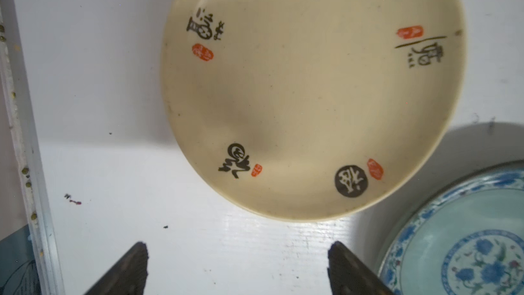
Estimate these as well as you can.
> In the picture, would the cream plate near (313, 80) be moved right or left to get to the teal-patterned plate near (470, 257)?
a) left
b) right
b)
> The cream plate near (313, 80) stays where it is. Does the teal-patterned plate near (470, 257) need to move up or down in the image to get there?
a) up
b) down
a)
> Is a 0.1 metres forward movement of the gripper going to overshoot the cream plate near (313, 80) with the fingertips?
a) Yes
b) No
a)
